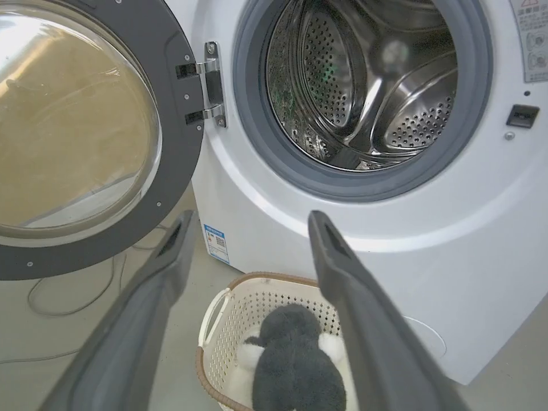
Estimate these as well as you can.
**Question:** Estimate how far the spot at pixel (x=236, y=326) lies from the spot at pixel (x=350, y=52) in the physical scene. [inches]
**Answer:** 26.7 inches

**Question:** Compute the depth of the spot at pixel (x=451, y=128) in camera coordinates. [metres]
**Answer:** 0.331 metres

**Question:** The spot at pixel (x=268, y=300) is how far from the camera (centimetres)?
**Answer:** 57.6 centimetres

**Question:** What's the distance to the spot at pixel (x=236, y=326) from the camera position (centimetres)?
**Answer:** 55.4 centimetres

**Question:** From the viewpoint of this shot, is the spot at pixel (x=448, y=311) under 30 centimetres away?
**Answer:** no

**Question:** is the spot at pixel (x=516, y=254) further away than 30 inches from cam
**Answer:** no

